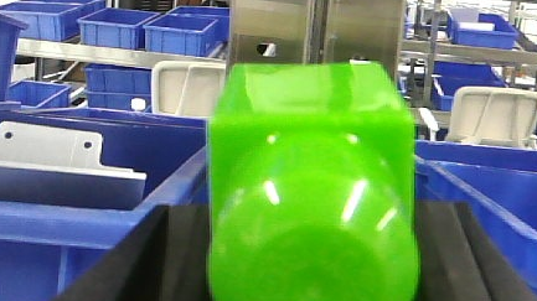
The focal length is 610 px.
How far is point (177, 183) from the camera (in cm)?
34.2
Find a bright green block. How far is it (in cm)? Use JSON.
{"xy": [315, 257], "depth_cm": 8.2}
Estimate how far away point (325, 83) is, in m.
0.106
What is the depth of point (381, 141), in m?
0.093
